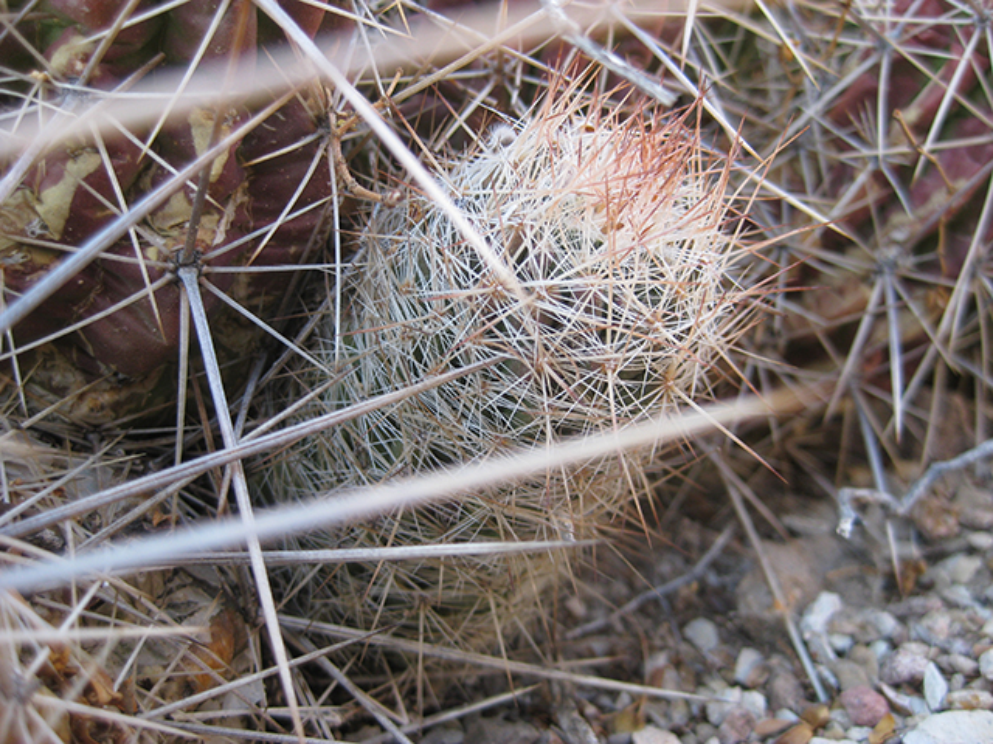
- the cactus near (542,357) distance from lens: 10.5 centimetres
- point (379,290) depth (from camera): 11.9 centimetres
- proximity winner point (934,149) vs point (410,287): Point (410,287)
